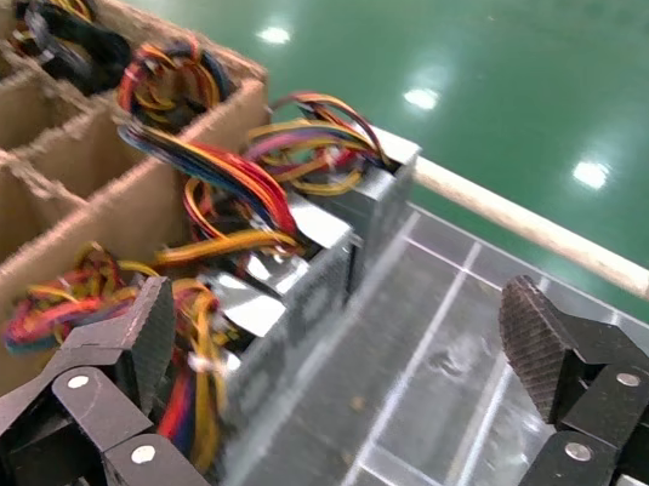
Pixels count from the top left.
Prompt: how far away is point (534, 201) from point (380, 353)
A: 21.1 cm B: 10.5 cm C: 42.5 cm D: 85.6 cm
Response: A

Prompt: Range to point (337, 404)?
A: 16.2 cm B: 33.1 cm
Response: B

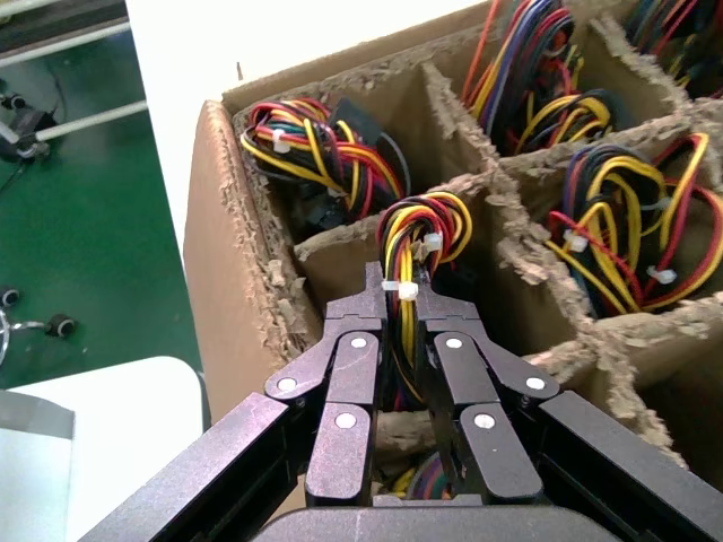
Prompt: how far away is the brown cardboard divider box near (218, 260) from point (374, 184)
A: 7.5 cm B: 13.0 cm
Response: A

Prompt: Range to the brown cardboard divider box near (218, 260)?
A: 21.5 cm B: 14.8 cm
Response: A

